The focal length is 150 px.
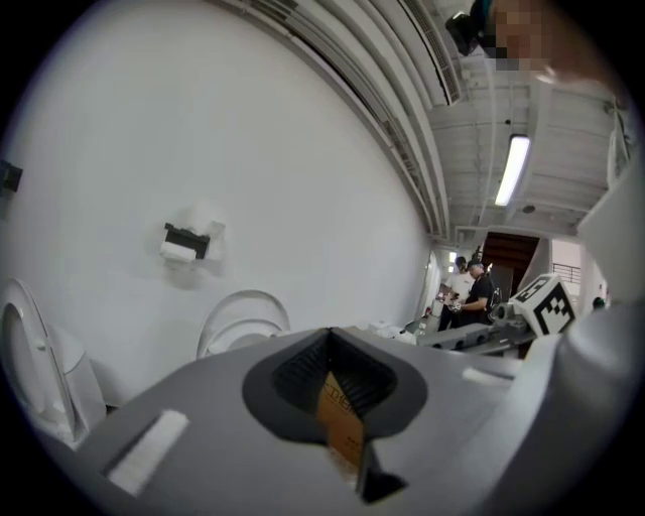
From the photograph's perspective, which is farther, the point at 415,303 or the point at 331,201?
the point at 415,303

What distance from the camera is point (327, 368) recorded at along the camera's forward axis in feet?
0.323

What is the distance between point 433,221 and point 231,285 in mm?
3312

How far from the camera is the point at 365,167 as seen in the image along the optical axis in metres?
1.156

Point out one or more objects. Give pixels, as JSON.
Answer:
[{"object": "brown printed strip", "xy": [341, 423]}]

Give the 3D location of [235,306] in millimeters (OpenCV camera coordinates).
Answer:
(-297, 167, 451)

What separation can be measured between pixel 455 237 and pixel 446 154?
2.267m

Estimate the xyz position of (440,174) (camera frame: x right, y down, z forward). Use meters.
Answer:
(1.355, -0.959, 1.385)

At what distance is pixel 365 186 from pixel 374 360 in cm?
132.5

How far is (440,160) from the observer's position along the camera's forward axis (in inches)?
59.75

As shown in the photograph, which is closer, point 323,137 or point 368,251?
point 323,137

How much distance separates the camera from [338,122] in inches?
34.97

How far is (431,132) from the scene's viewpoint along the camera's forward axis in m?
0.948

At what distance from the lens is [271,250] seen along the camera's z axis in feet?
2.384

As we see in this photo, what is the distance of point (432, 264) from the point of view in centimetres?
363.0

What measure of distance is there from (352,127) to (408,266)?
200.9 cm

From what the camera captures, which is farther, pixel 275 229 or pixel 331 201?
pixel 331 201

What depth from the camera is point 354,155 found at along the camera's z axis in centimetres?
104.5
